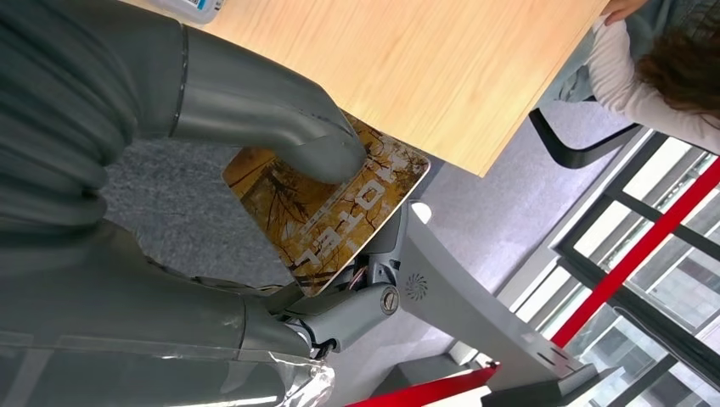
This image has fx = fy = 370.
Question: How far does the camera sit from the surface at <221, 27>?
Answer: 29.3 cm

